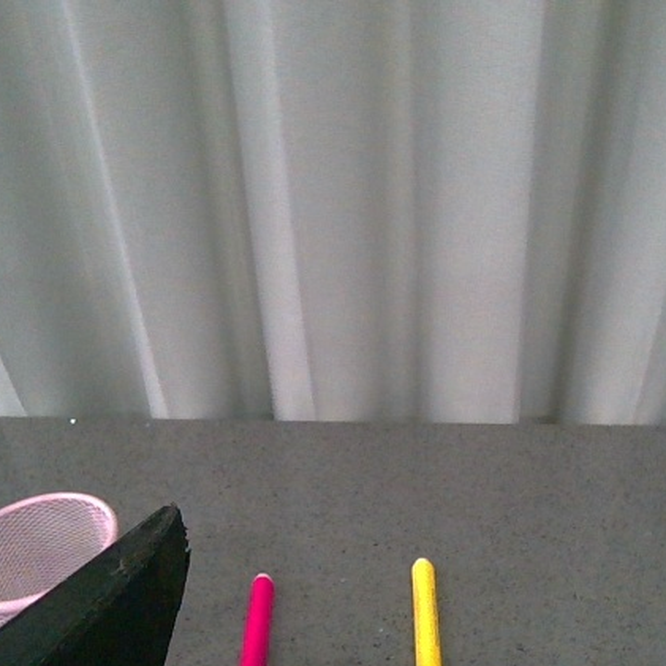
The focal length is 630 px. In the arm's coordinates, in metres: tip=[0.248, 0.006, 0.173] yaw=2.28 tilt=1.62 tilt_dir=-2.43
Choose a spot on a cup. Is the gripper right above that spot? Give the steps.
Cup: at (22, 554)
Spot straight below the gripper: below the picture
Error right in the picture ~ -0.220 m
Error up in the picture ~ 0.197 m
Picture right, in the arm's axes = (cos(yaw), sin(yaw)) = (cos(2.28), sin(2.28)) = (-0.651, 0.759)
Picture up, in the arm's axes = (-sin(yaw), cos(yaw)) = (-0.759, -0.651)
Move = error right * picture right + error up * picture up = -0.220 * (-0.651, 0.759) + 0.197 * (-0.759, -0.651) = (-0.006, -0.295) m
New position = tip + move = (0.248, 0.006) + (-0.006, -0.295) = (0.242, -0.289) m
Distance to move = sqrt((-0.006)**2 + (-0.295)**2) = 0.295 m
Lined up (within 0.02 m)? 0.295 >= 0.02, so no
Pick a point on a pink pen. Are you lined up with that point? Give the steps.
Pink pen: at (252, 650)
Spot straight below the gripper: below the picture
Error right in the picture ~ -0.099 m
Error up in the picture ~ 0.201 m
Picture right, in the arm's axes = (cos(yaw), sin(yaw)) = (cos(2.28), sin(2.28)) = (-0.651, 0.759)
Picture up, in the arm's axes = (-sin(yaw), cos(yaw)) = (-0.759, -0.651)
Move = error right * picture right + error up * picture up = -0.099 * (-0.651, 0.759) + 0.201 * (-0.759, -0.651) = (-0.088, -0.206) m
New position = tip + move = (0.248, 0.006) + (-0.088, -0.206) = (0.160, -0.200) m
Distance to move = sqrt((-0.088)**2 + (-0.206)**2) = 0.224 m
Lined up (within 0.02 m)? 0.224 >= 0.02, so no
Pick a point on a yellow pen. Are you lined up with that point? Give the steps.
Yellow pen: at (426, 644)
Spot straight below the gripper: below the picture
Error right in the picture ~ 0.012 m
Error up in the picture ~ 0.202 m
Picture right, in the arm's axes = (cos(yaw), sin(yaw)) = (cos(2.28), sin(2.28)) = (-0.651, 0.759)
Picture up, in the arm's axes = (-sin(yaw), cos(yaw)) = (-0.759, -0.651)
Move = error right * picture right + error up * picture up = 0.012 * (-0.651, 0.759) + 0.202 * (-0.759, -0.651) = (-0.161, -0.122) m
New position = tip + move = (0.248, 0.006) + (-0.161, -0.122) = (0.087, -0.116) m
Distance to move = sqrt((-0.161)**2 + (-0.122)**2) = 0.202 m
Lined up (within 0.02 m)? 0.202 >= 0.02, so no
